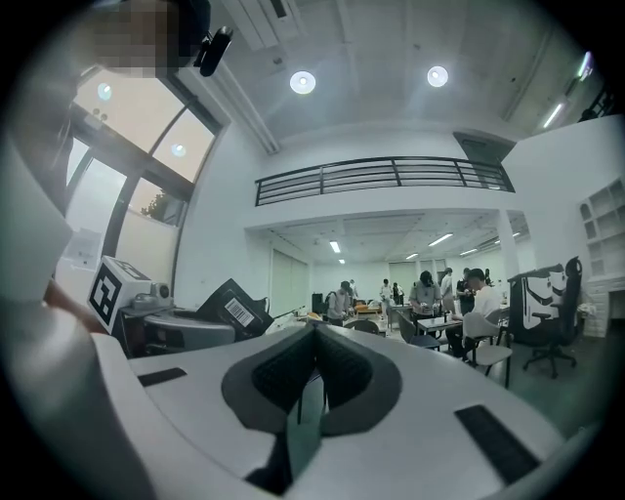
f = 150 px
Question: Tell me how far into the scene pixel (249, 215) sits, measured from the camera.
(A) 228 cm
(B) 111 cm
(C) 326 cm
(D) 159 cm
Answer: (C) 326 cm

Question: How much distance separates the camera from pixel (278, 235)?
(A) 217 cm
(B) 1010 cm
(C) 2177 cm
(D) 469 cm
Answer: (D) 469 cm

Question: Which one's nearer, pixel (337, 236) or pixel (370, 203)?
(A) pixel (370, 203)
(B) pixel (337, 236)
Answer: (A) pixel (370, 203)

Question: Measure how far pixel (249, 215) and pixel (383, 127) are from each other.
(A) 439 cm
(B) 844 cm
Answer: (A) 439 cm

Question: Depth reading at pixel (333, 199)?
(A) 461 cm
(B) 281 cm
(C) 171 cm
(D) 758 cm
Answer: (B) 281 cm

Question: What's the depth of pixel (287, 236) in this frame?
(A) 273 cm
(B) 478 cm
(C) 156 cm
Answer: (B) 478 cm

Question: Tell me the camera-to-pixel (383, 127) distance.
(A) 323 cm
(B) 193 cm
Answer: (A) 323 cm

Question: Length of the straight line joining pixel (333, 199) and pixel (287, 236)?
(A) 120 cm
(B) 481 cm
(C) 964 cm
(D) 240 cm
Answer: (D) 240 cm

